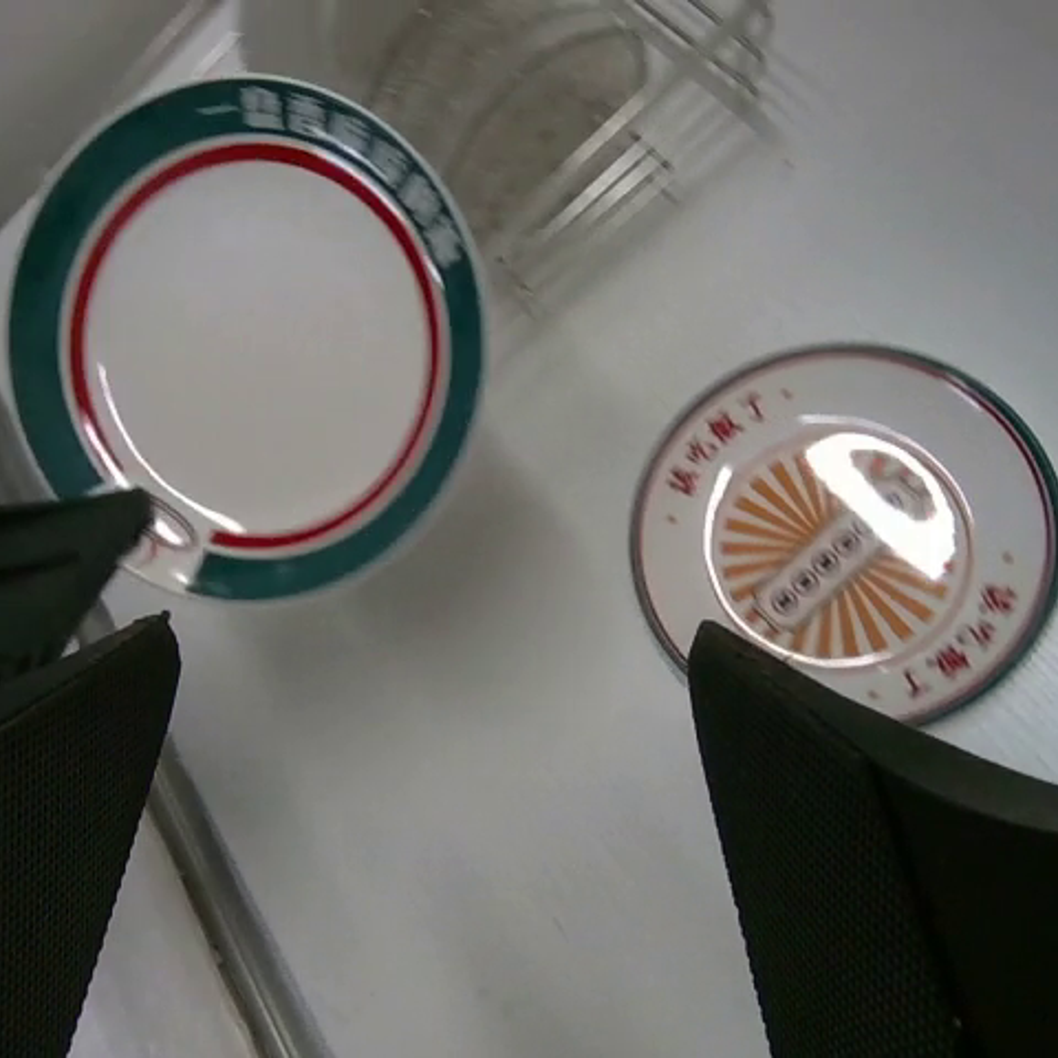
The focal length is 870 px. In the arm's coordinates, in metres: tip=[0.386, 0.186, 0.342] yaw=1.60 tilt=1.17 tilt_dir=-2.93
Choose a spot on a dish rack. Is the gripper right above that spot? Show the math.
Dish rack: at (563, 115)
Where the gripper would land: (711, 722)
Gap right in the image ≈ -0.037 m
Gap up in the image ≈ 0.296 m
Image right, in the arm's axes = (cos(yaw), sin(yaw)) = (cos(1.60), sin(1.60)) = (-0.029, 1.000)
Image up, in the arm's axes = (-sin(yaw), cos(yaw)) = (-1.000, -0.029)
Move = gap right * image right + gap up * image up = -0.037 * (-0.029, 1.000) + 0.296 * (-1.000, -0.029) = (-0.295, -0.046) m
Target = tip + move = (0.386, 0.186) + (-0.295, -0.046) = (0.091, 0.140) m
Length of the move = sqrt((-0.295)^2 + (-0.046)^2) = 0.299 m
Lined up (within 0.02 m)? 0.299 >= 0.02, so no
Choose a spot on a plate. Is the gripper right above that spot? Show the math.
Plate: at (243, 325)
Where the gripper would land: (711, 722)
Gap right in the image ≈ -0.143 m
Gap up in the image ≈ 0.149 m
Image right, in the arm's axes = (cos(yaw), sin(yaw)) = (cos(1.60), sin(1.60)) = (-0.029, 1.000)
Image up, in the arm's axes = (-sin(yaw), cos(yaw)) = (-1.000, -0.029)
Move = gap right * image right + gap up * image up = -0.143 * (-0.029, 1.000) + 0.149 * (-1.000, -0.029) = (-0.145, -0.147) m
Target = tip + move = (0.386, 0.186) + (-0.145, -0.147) = (0.241, 0.039) m
Length of the move = sqrt((-0.145)^2 + (-0.147)^2) = 0.206 m
Lined up (within 0.02 m)? 0.206 >= 0.02, so no
